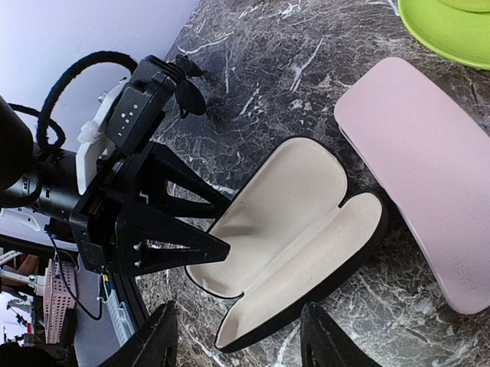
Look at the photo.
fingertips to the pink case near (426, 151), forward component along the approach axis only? 5.4 cm
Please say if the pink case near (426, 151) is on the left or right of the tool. Right
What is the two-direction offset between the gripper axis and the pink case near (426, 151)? Right by 10.4 cm, up by 5.2 cm
